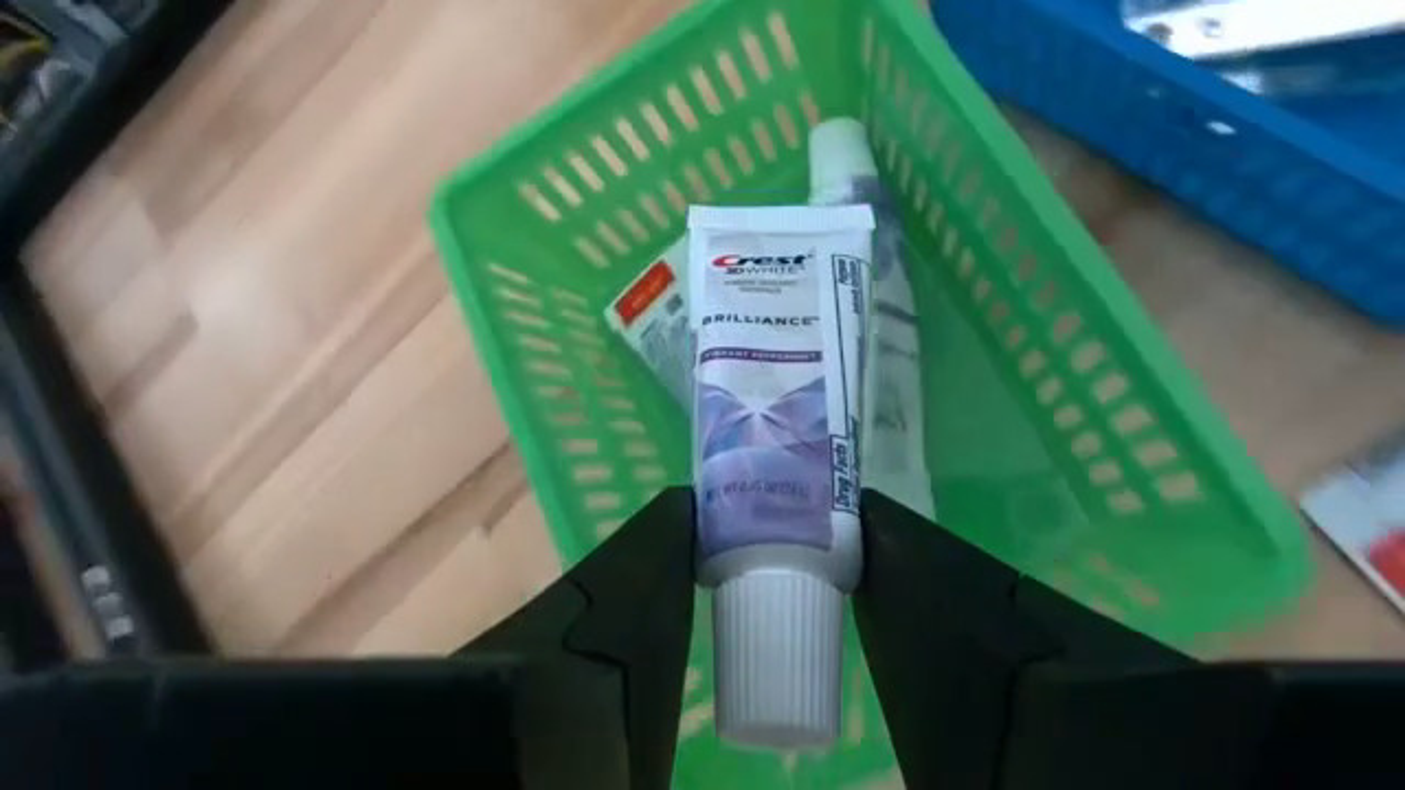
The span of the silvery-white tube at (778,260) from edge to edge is 2.1 cm.
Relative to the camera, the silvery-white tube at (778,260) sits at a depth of 10.5 cm.
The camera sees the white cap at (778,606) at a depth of 8.5 cm.
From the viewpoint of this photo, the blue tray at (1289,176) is 12.4 cm away.
